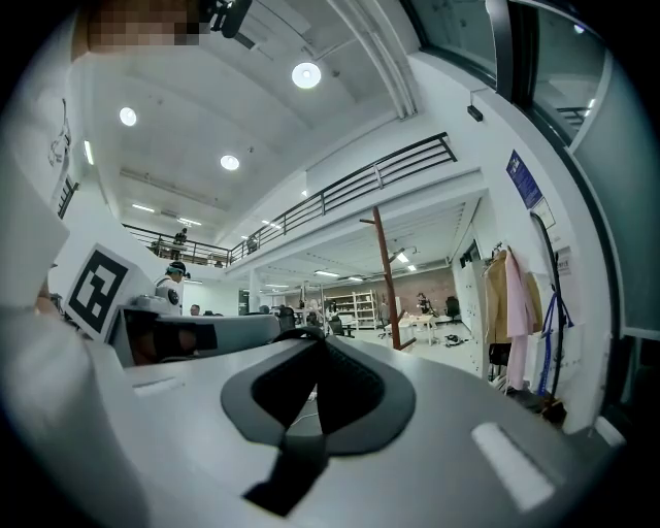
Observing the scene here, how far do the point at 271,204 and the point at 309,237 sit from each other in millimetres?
3242

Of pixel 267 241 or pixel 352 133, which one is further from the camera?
pixel 267 241

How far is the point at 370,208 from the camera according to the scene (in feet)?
7.802

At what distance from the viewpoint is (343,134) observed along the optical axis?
3160mm

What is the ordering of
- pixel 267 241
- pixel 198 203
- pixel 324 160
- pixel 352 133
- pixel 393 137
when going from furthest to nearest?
pixel 198 203 → pixel 267 241 → pixel 324 160 → pixel 352 133 → pixel 393 137

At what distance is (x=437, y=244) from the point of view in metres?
4.082

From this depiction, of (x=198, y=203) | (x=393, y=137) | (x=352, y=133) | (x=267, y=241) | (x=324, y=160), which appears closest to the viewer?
(x=393, y=137)

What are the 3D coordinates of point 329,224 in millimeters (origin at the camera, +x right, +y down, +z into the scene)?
(6, -678, 2804)

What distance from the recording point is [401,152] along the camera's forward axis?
7.686 ft

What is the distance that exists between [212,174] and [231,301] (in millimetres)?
5126

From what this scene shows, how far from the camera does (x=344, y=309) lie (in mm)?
6439

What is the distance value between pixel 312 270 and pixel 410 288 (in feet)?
13.863

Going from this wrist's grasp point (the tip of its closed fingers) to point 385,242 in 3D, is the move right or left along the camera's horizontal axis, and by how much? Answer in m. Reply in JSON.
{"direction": "right", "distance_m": 0.280}

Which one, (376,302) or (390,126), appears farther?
(376,302)

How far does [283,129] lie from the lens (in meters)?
3.434

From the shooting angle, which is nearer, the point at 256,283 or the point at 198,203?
the point at 256,283

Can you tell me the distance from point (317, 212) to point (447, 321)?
263.52 inches

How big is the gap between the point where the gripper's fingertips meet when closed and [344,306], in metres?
6.673

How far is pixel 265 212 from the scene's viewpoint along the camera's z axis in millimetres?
5773

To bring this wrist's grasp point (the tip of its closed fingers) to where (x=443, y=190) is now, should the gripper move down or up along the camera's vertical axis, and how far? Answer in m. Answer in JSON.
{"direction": "up", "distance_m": 1.022}

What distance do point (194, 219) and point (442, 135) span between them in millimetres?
9446

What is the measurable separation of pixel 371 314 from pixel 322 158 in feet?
19.551

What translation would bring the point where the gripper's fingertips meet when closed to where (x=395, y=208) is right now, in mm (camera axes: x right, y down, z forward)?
(987, -829, 2032)

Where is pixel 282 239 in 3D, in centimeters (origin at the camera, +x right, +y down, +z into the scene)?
(-111.1, -50.8, 357.2)

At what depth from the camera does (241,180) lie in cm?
479.8

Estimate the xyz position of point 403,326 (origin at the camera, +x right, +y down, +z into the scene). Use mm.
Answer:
(1888, 1651, 3560)

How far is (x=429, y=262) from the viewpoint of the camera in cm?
586.2
